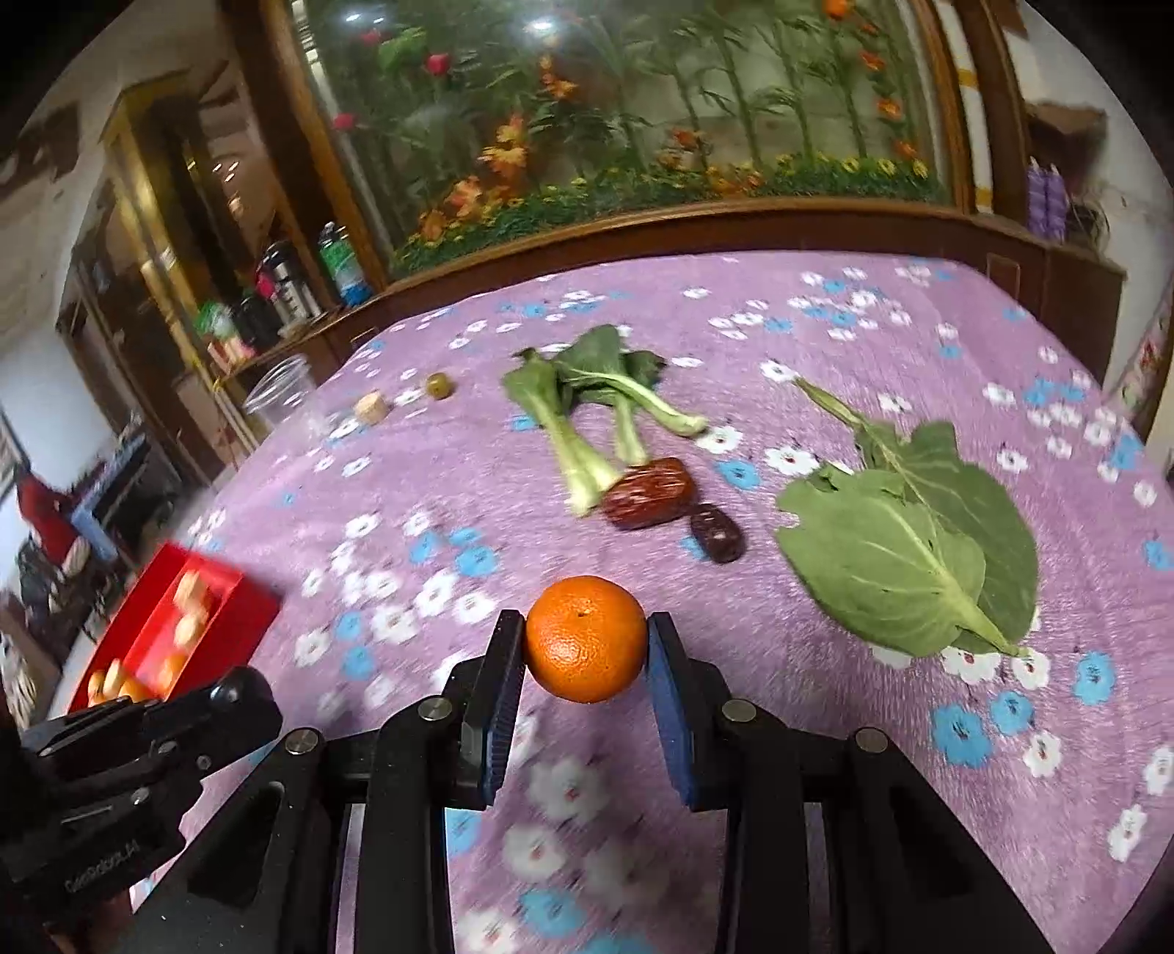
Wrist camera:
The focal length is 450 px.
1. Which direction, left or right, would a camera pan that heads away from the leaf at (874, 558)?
left
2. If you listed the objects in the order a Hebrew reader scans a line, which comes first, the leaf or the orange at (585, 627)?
the leaf
